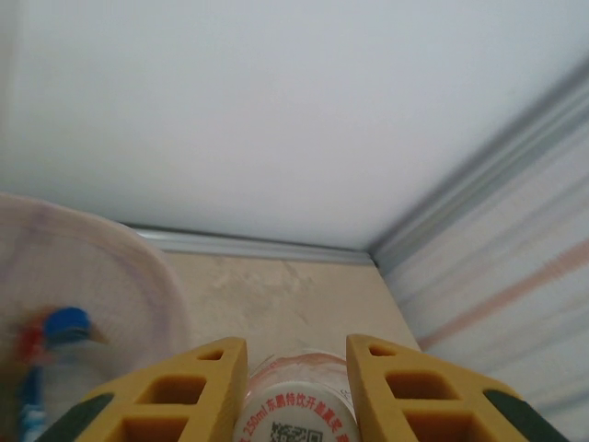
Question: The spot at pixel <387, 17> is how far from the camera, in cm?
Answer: 53.0 centimetres.

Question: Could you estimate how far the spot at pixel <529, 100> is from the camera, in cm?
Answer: 80.8 centimetres.

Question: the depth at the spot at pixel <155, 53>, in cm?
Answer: 45.9 centimetres.

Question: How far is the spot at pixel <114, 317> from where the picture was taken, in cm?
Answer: 27.4 centimetres.

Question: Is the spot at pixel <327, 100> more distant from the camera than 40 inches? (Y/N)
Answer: N.

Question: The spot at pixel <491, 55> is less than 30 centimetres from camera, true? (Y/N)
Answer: N.

